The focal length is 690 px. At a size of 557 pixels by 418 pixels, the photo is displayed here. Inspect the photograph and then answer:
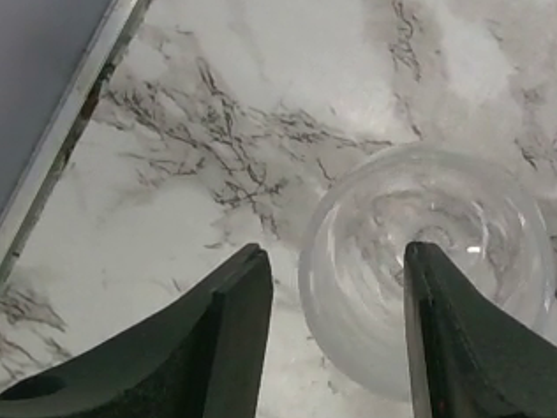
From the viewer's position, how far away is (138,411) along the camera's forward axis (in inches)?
2.68

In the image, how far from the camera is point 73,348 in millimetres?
375

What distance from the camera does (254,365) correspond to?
0.131 metres

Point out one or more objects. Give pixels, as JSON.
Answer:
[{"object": "clear wine glass", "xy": [434, 212]}]

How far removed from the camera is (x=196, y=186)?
0.357 metres

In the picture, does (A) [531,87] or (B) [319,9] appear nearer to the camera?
(A) [531,87]

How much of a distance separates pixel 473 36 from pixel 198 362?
0.898 ft

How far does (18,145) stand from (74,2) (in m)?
0.085

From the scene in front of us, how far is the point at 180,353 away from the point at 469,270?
25.4cm

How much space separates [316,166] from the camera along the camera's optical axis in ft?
1.121

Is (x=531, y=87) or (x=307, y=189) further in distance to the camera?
(x=307, y=189)

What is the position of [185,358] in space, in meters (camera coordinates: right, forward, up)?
(-0.011, 0.088, -0.018)

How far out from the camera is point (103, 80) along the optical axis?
371mm

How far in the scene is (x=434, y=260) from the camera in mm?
129

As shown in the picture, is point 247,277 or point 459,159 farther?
point 459,159

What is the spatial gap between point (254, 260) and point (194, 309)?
30mm

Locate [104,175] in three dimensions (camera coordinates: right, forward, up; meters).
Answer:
(-0.088, 0.370, 0.018)

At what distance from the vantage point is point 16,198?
15.43 inches
